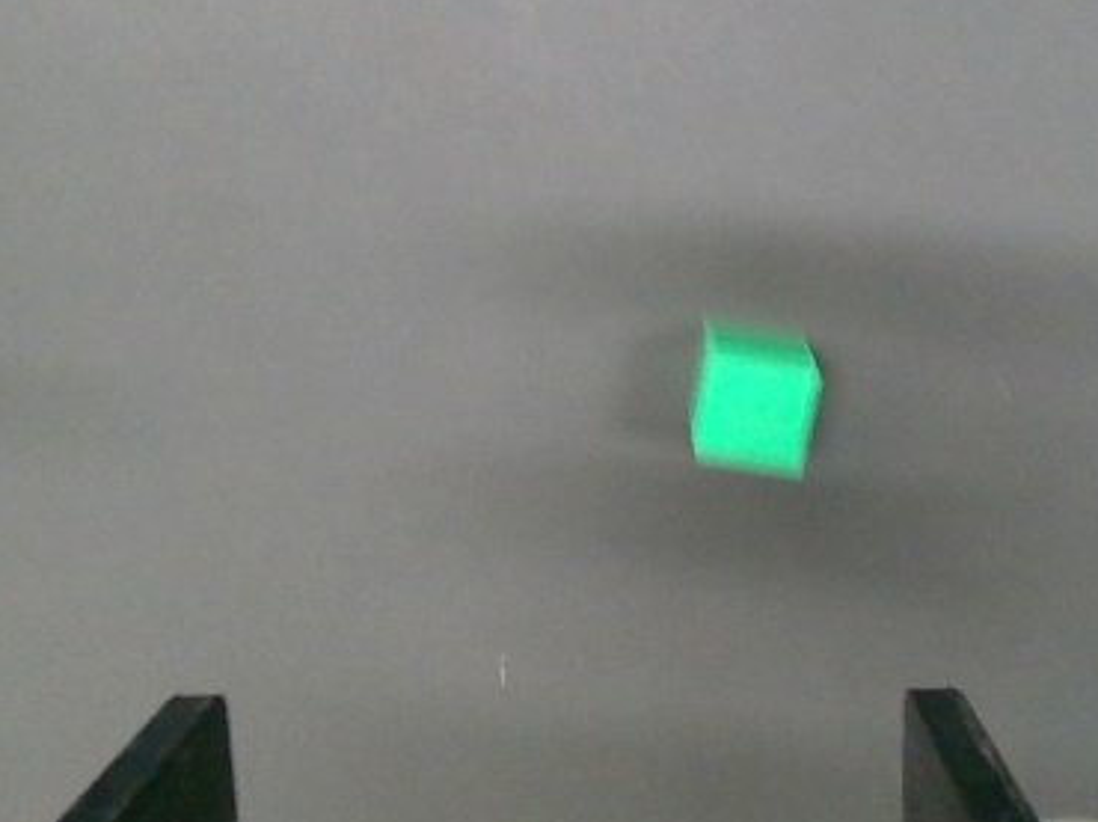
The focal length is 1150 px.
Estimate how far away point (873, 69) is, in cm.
37.3
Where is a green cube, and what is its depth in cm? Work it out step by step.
Pixel: (758, 393)
Opposite edges: (744, 471), (766, 334)
Span in pixels = √((766 − 744)² + (471 − 334)²) = 139 px
Real span ≈ 4.8 cm
Distance = focal length × real span / span in pixels = 1150 × 4.8 / 139 = 39.7 cm
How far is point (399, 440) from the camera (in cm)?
41.0
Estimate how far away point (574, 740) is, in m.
0.44
